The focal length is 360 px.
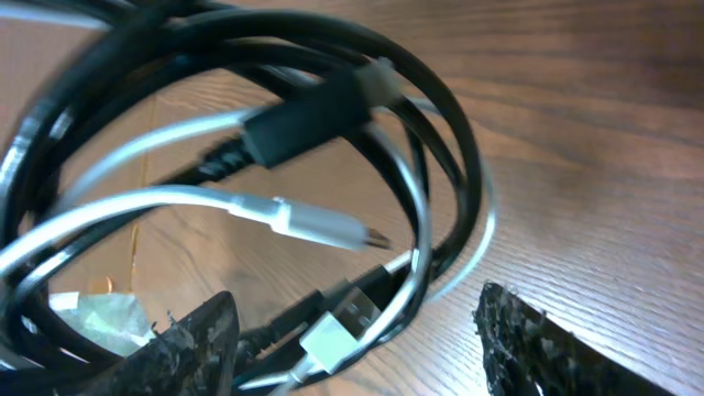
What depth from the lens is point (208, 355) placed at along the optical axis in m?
0.08

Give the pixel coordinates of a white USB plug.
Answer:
(341, 319)

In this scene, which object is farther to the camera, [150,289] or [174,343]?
[150,289]

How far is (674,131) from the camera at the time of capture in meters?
0.16

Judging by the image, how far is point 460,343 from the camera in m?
0.23

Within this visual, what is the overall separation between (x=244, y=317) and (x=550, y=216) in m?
0.37

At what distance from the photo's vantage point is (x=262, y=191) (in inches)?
16.53

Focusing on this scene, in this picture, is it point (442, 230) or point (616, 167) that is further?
point (442, 230)

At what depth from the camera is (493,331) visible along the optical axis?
3.31 inches

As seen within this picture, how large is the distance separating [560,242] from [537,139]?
0.06m

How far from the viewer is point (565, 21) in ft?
0.63

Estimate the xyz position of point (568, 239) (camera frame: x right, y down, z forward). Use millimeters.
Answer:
(114, 22, 184)

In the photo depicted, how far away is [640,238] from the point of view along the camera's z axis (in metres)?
0.16

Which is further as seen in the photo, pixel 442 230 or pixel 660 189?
pixel 442 230

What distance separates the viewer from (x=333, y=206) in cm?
32.4

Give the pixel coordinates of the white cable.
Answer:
[297, 220]

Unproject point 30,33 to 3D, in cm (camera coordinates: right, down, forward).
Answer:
(-60.1, -30.8, 66.9)

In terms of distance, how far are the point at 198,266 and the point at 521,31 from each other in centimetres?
52.4

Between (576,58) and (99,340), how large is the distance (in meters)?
1.11
